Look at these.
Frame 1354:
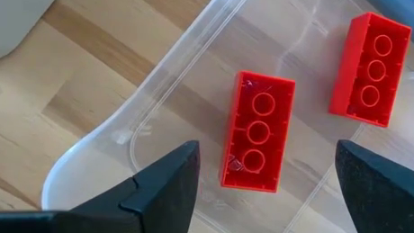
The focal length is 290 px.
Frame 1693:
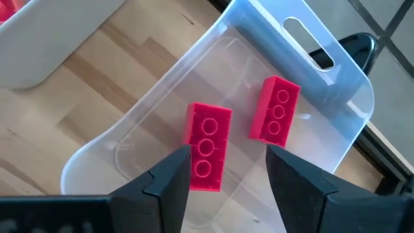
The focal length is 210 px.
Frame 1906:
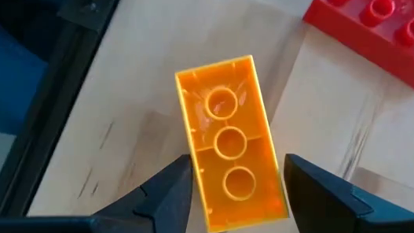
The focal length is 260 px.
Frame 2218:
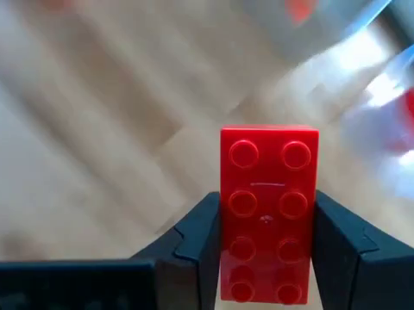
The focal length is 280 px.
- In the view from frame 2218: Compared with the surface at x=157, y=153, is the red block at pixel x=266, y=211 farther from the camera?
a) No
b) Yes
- a
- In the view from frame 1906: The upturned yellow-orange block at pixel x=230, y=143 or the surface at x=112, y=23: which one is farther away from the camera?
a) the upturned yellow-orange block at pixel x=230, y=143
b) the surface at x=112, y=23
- b
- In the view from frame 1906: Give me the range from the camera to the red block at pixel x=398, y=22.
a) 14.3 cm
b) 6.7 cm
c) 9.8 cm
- c
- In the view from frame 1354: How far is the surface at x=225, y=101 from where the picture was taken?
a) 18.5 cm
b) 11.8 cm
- a
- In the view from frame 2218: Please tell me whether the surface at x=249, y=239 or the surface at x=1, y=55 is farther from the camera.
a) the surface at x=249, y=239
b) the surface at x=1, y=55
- b
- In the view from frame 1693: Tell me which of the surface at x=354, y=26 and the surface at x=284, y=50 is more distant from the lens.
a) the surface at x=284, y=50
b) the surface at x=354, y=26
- b
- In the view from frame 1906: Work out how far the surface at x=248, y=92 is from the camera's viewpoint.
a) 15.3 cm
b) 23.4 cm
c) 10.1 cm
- c
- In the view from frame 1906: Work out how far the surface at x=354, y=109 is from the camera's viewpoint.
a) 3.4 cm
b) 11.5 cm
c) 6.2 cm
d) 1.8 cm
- b
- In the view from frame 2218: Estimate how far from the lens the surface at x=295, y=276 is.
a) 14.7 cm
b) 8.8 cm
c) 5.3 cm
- b
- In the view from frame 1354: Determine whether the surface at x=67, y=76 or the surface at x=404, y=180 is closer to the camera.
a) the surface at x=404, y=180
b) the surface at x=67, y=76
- a
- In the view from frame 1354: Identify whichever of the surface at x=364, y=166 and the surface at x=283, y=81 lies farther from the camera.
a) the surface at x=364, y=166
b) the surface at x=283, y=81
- b
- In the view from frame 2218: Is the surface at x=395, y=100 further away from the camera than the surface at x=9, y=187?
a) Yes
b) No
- a
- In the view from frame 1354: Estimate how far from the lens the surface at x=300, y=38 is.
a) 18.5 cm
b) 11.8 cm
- a
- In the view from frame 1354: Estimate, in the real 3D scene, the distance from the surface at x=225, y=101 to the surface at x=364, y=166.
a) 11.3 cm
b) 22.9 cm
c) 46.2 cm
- a
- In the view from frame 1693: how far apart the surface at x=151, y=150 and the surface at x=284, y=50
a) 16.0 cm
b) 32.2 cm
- a
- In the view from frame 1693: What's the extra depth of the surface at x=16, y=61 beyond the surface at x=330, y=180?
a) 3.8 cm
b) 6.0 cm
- b
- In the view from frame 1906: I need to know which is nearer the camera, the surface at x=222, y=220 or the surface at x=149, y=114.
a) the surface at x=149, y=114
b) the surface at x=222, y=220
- b
